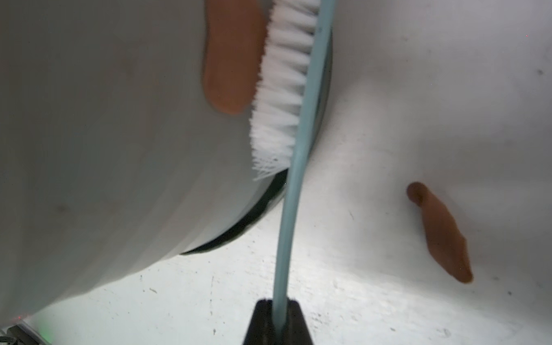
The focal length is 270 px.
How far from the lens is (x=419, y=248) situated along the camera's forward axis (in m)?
0.13

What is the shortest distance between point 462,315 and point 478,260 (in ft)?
0.08

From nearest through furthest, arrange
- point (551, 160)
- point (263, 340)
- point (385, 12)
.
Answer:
point (263, 340) < point (551, 160) < point (385, 12)

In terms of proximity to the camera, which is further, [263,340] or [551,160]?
[551,160]

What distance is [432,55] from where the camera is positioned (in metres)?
0.12

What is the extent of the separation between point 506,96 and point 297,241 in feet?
0.38

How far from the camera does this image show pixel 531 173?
110 millimetres

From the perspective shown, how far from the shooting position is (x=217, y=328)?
19.5 cm

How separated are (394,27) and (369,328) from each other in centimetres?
13.9

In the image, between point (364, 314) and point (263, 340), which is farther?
point (364, 314)

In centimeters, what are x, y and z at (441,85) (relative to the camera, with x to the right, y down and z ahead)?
(7.3, -3.6, 12.2)

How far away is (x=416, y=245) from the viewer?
0.429 ft

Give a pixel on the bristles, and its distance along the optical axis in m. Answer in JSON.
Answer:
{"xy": [288, 55], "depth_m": 0.084}

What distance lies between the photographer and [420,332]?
132 millimetres

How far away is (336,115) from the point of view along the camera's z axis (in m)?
0.14

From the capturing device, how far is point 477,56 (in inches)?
4.54

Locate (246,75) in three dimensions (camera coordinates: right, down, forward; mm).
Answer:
(-9, -28, 84)

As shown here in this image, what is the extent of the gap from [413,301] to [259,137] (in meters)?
0.11
